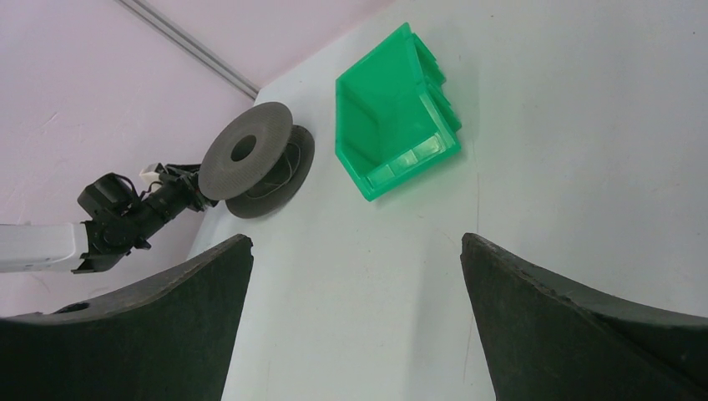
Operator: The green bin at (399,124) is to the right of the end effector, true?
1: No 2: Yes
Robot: 2
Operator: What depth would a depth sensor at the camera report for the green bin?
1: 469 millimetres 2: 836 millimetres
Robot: 1
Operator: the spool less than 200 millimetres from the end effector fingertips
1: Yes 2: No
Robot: 2
